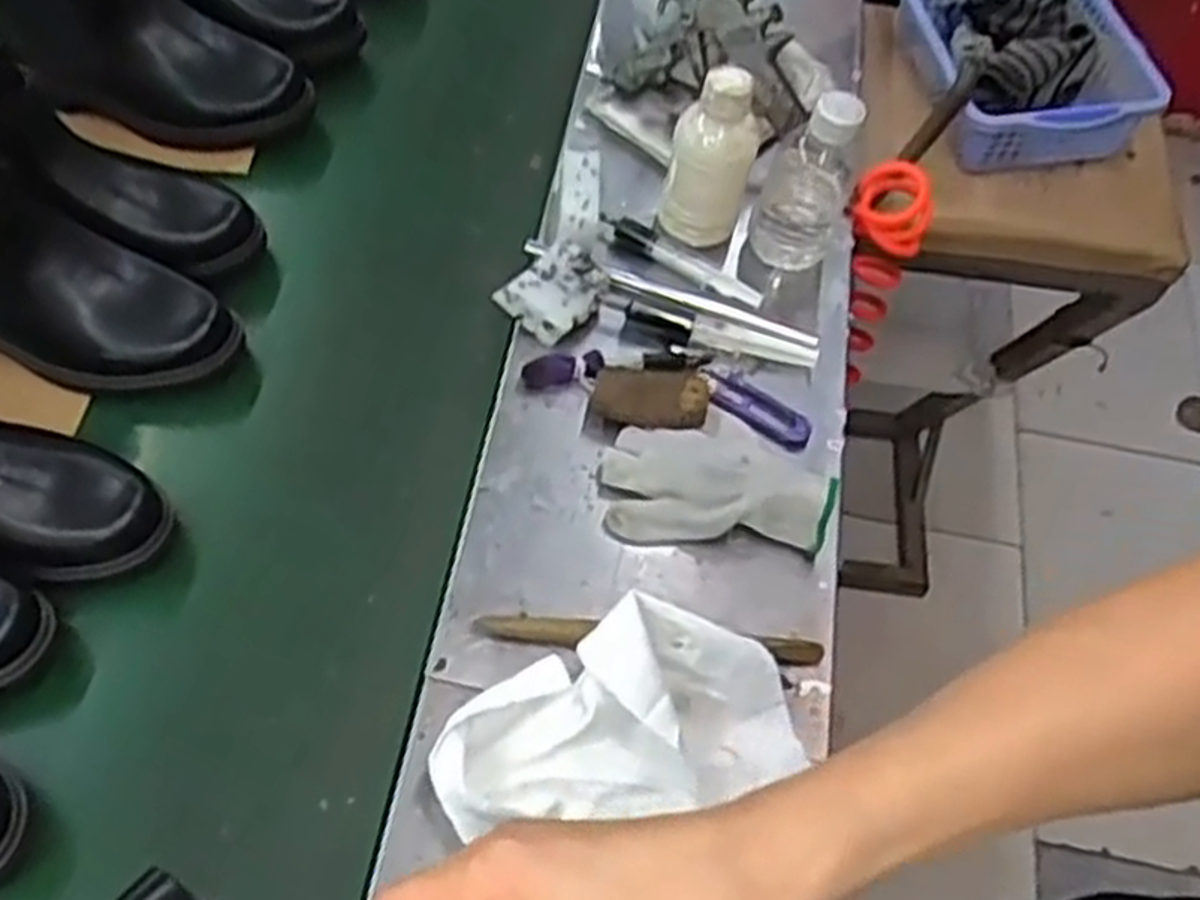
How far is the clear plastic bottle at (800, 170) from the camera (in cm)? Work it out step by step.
Endpoints: (846, 91), (775, 270)
Physical span ≈ 13.2 cm
Span in pixels = √((846 - 775)² + (270 - 91)²) = 193 px
Focal length ≈ 1100 px
Distance from the camera = focal length × physical span / span in pixels = 1100 × 13.2 / 193 = 75.2 cm
